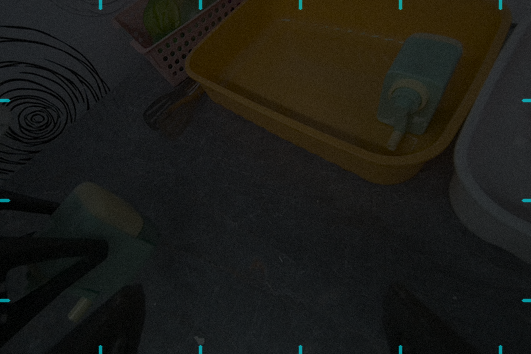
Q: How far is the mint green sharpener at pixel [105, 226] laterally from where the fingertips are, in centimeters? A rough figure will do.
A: Left 13 centimeters
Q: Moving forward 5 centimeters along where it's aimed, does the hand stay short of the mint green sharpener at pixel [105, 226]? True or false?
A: True
